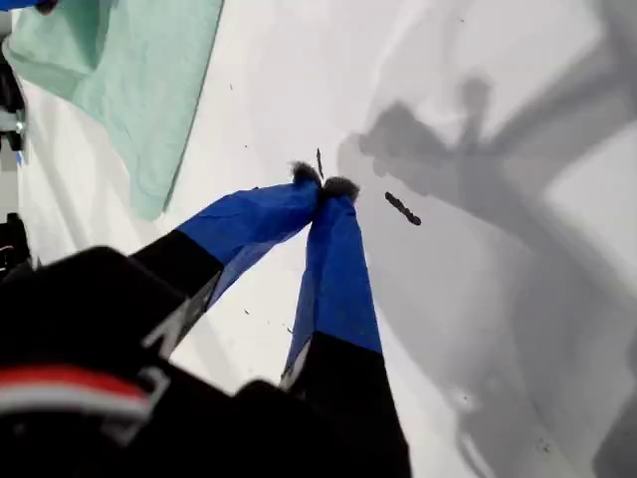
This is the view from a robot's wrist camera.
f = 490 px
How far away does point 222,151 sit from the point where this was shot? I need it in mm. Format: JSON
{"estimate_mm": 249}
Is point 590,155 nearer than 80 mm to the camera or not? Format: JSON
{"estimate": false}
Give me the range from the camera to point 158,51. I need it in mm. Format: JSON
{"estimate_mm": 266}
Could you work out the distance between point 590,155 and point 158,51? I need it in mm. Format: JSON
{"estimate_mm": 225}
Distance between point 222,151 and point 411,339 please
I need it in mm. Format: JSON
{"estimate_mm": 134}
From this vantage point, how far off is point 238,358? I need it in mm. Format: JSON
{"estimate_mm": 300}
